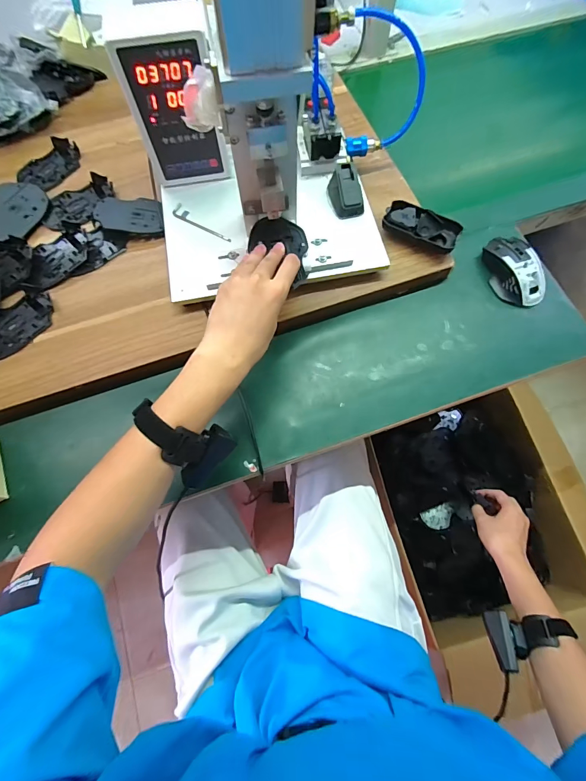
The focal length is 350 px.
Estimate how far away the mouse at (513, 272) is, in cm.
52.3
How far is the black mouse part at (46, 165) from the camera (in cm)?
58.4
